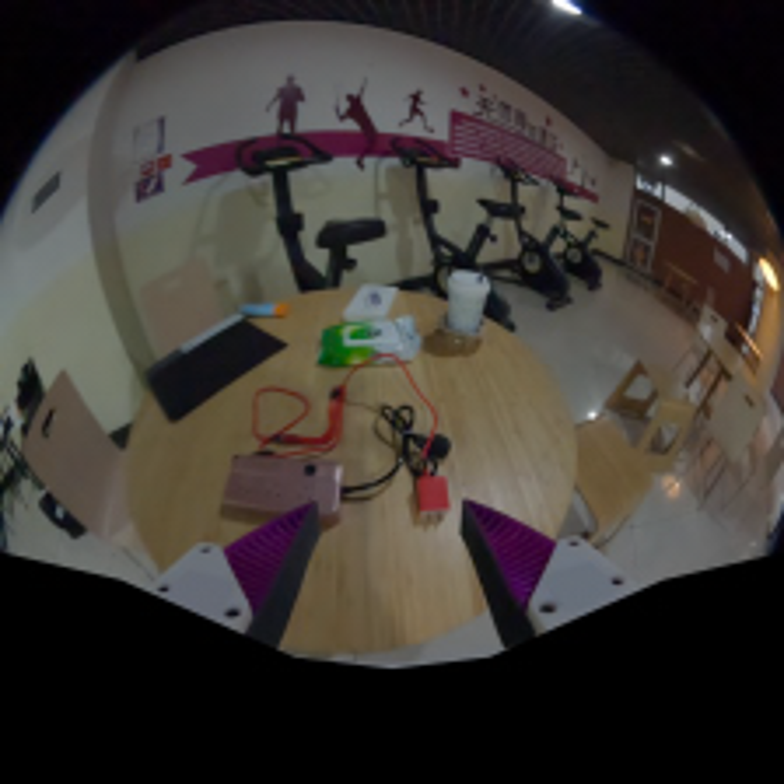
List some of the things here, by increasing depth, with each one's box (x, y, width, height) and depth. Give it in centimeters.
red charger: [416, 472, 36, 46], 37.2 cm
black cable: [343, 406, 95, 94], 43.9 cm
red cable: [252, 354, 186, 108], 45.7 cm
black mat: [147, 318, 140, 102], 56.8 cm
white cup: [448, 270, 42, 66], 58.4 cm
green wet wipes pack: [318, 315, 102, 53], 60.3 cm
white box: [343, 284, 53, 38], 76.6 cm
wooden chair: [578, 399, 118, 147], 78.2 cm
black exercise bike: [234, 133, 151, 161], 112.2 cm
wooden chair: [140, 259, 84, 101], 112.9 cm
black exercise bike: [392, 140, 130, 192], 170.4 cm
black exercise bike: [483, 158, 87, 154], 279.9 cm

